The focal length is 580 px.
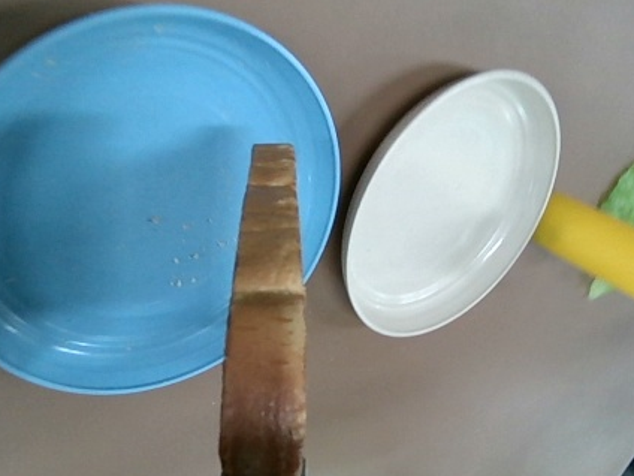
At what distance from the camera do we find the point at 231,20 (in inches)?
9.78

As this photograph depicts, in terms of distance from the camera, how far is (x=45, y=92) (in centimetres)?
23.4

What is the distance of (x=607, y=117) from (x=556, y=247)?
12.0 centimetres

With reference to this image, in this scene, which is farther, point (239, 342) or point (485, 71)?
point (485, 71)

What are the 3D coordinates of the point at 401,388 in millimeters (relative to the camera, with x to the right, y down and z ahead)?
(77, 139, 529)

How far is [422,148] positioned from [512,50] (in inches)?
3.67

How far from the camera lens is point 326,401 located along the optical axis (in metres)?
0.469

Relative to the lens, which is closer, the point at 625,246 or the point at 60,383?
the point at 60,383

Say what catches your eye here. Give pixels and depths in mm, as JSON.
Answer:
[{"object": "beige plate", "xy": [452, 204], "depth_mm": 435}]

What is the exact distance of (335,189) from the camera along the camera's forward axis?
1.066ft

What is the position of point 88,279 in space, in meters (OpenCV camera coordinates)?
(-0.115, 0.021, 0.288)

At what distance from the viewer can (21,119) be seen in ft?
0.768

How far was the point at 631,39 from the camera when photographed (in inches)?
18.67

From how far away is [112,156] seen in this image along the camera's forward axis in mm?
268

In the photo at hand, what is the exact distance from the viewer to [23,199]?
0.828ft

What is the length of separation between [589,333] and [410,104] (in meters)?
0.505

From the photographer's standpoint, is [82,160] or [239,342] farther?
[82,160]

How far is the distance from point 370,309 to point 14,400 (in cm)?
23.6
